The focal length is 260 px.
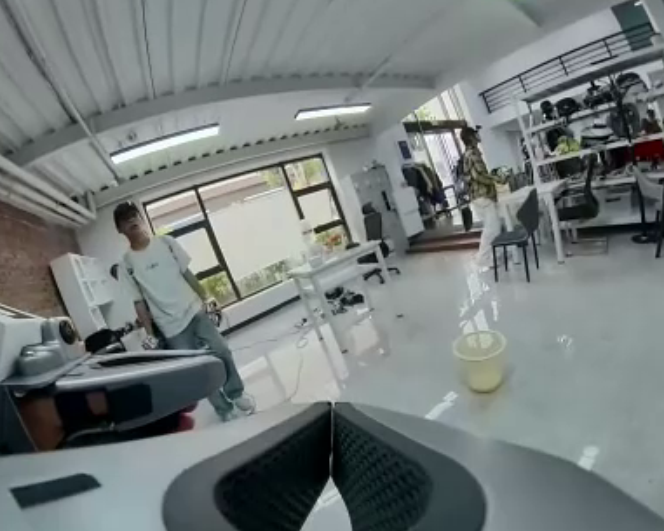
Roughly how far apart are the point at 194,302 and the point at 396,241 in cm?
427.9

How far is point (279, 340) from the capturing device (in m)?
3.098

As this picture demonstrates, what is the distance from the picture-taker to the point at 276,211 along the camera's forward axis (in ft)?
16.063

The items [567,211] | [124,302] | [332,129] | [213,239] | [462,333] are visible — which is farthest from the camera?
[332,129]

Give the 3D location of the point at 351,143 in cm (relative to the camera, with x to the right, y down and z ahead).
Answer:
(40.8, -264.5, 538.2)

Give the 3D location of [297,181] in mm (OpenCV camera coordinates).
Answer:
(-697, -1676, 5093)

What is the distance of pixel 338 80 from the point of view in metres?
2.959

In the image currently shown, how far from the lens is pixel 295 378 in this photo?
2.087 meters

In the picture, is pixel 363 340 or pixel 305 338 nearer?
pixel 363 340

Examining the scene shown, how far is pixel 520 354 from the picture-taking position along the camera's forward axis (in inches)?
52.24

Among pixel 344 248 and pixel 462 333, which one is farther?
pixel 344 248

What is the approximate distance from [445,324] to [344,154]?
4.388 m

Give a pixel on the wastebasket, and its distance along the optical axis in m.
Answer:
(481, 359), 1.112 m

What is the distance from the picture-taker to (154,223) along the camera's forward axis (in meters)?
3.922

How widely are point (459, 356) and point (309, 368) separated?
1.372m

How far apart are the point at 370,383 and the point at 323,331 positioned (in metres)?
1.270

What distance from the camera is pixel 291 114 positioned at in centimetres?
370.9

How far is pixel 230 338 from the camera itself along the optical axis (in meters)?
3.841
